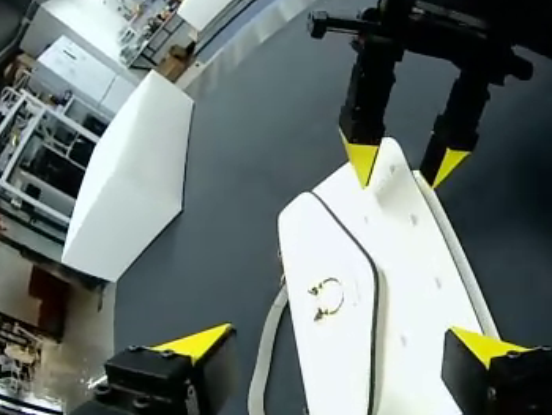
For the spot at (x=106, y=62) and the white bag near (x=379, y=316), whose distance to the camera is larger? -> The spot at (x=106, y=62)
For the spot at (x=67, y=97) and the spot at (x=281, y=46), whose distance to the camera is larger? -> The spot at (x=67, y=97)
For the spot at (x=120, y=41) and the spot at (x=489, y=308), whose distance to the camera is larger? -> The spot at (x=120, y=41)
For the spot at (x=85, y=123) and the spot at (x=347, y=8), whose distance to the camera is larger? -> The spot at (x=85, y=123)
distance from the spot at (x=106, y=62) to the white bag near (x=379, y=316)? Round it. -> Approximately 5.8 m
How far is the spot at (x=85, y=123) from the spot at (x=120, y=41)? Round it. -> Approximately 1.8 m
